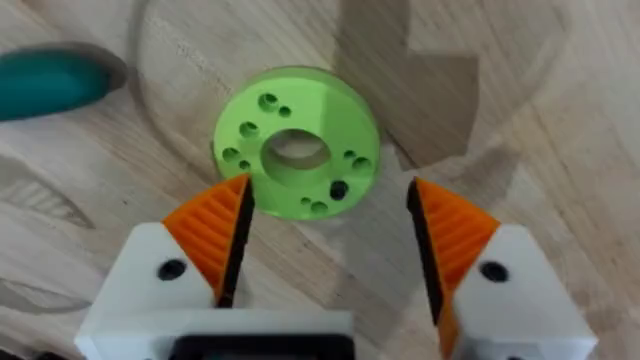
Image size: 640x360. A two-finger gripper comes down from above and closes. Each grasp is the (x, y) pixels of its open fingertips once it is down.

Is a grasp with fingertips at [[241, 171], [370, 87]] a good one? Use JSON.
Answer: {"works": true}

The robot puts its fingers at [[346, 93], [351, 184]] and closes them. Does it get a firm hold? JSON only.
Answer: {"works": false, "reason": "too_narrow"}

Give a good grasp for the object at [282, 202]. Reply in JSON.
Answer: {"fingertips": [[246, 175], [377, 97]]}

